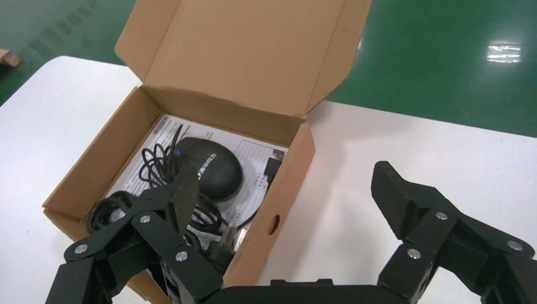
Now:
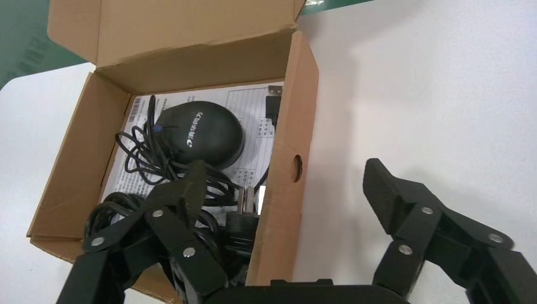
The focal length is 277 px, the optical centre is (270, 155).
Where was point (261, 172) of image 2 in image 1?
[247, 216]
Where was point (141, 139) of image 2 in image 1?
[160, 156]
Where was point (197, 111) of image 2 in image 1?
[212, 152]
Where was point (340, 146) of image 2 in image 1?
[313, 216]
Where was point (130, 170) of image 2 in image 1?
[142, 177]
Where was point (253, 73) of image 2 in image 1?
[265, 134]
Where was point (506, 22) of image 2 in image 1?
[457, 164]
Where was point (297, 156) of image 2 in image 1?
[277, 216]
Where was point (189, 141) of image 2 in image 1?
[198, 174]
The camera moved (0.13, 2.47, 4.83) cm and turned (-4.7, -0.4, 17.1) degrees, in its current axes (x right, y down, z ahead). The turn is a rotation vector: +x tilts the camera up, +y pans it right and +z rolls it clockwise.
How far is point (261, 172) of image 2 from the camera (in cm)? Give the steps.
Same point in image 1: (247, 216)
Lens distortion: small
Without the rotation = (247, 216) rotated by (4.7, 0.4, -17.1) degrees = (265, 197)
Shift in y = 197 - 172 = 25 px
Pixels from centre = 197 - 155 = 42 px
Depth = (focal length × move down - pixels from centre × move ahead) / shift = (277 × 2.47 - 42 × 4.83) / 25 = (684.19 - 202.86) / 25 = 481.33 / 25 = 19.3 cm
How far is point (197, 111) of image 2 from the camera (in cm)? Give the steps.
Same point in image 1: (212, 152)
Lens distortion: small
Without the rotation = (212, 152) rotated by (4.7, 0.4, -17.1) degrees = (212, 147)
Shift in y = 147 - 111 = 36 px
Pixels from centre = 147 - 155 = -8 px
Depth = (focal length × move down - pixels from centre × move ahead) / shift = (277 × 2.47 - (-8) × 4.83) / 36 = (684.19 - (-38.64)) / 36 = 722.83 / 36 = 20.1 cm
